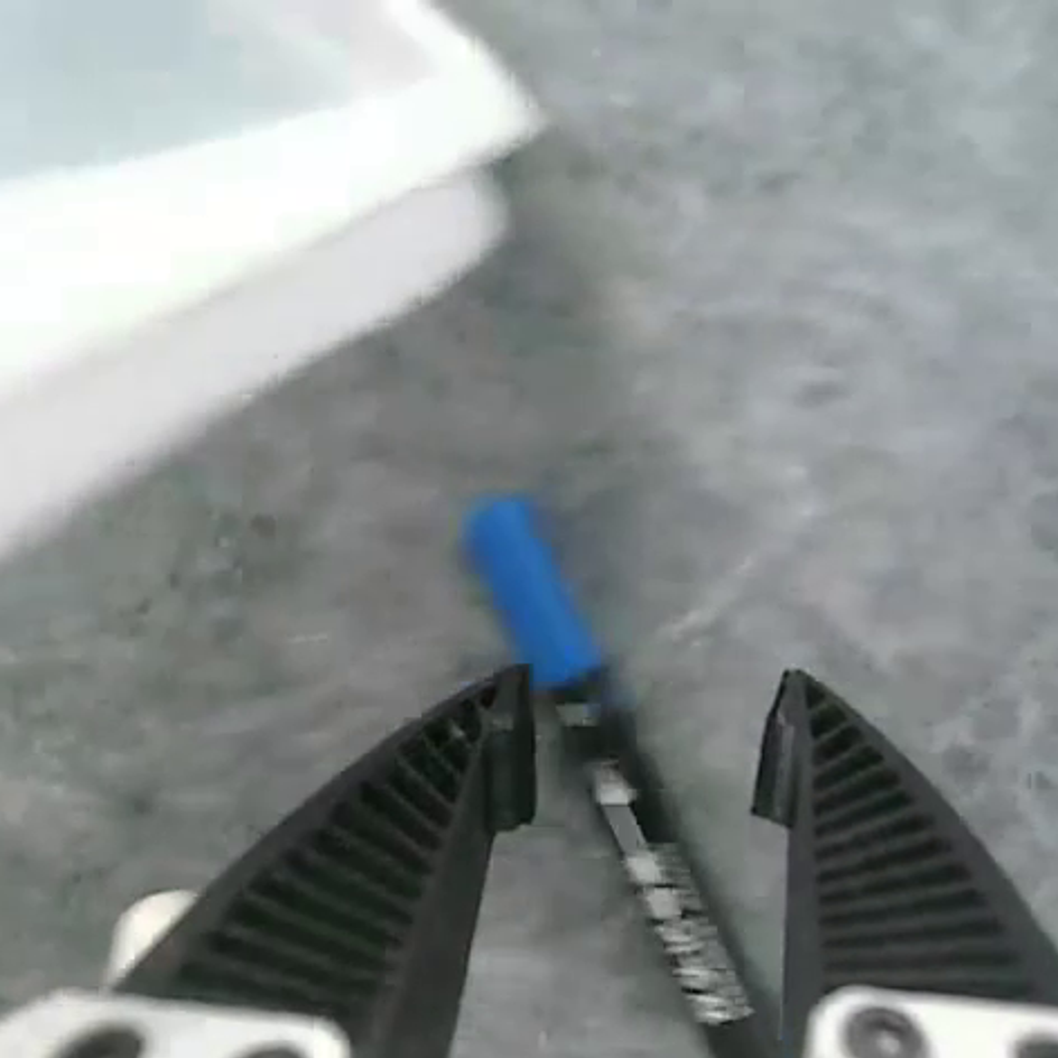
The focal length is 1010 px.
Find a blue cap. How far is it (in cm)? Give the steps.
Pixel: (527, 590)
Edge pixels: (482, 498), (572, 687)
Span in the image = sqrt((572 - 482)^2 + (687 - 498)^2) = 209 px
Actual span ≈ 2.9 cm
Depth = focal length * actual span / span in the image = 1010 * 2.9 / 209 = 14.0 cm
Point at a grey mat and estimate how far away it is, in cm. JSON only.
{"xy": [1007, 337], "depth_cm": 16.1}
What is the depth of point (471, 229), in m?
0.149
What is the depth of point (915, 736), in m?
0.147
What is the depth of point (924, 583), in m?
0.152
